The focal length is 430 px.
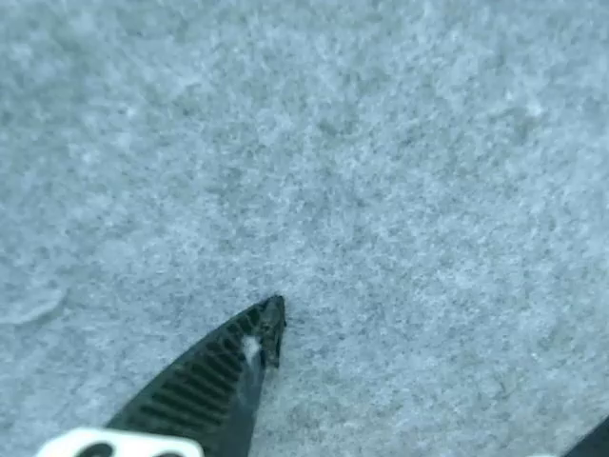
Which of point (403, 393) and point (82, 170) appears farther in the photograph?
point (403, 393)

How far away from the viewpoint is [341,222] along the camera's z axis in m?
0.116

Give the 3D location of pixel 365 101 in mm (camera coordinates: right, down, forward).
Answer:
(13, -33, 112)

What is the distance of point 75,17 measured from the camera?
0.327 ft

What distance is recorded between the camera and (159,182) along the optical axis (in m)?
0.108

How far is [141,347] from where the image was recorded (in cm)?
11.4

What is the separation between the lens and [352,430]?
0.126 m

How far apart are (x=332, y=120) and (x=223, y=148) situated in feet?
0.095

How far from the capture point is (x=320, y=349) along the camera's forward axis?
0.397ft

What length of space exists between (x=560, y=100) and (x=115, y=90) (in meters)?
0.118

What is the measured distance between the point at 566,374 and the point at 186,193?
127 millimetres

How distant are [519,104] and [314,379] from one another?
0.314ft

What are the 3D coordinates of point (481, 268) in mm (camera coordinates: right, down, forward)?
(48, 12, 125)

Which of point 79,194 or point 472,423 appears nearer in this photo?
point 79,194

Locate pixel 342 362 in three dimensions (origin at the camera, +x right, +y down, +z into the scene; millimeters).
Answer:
(8, 38, 122)

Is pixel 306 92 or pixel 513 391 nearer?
pixel 306 92

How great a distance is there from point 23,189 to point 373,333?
0.097m

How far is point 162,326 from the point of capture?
4.47 inches

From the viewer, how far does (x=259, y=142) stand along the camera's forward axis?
11.0cm

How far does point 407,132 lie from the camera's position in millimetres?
115

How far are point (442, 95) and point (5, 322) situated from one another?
127mm
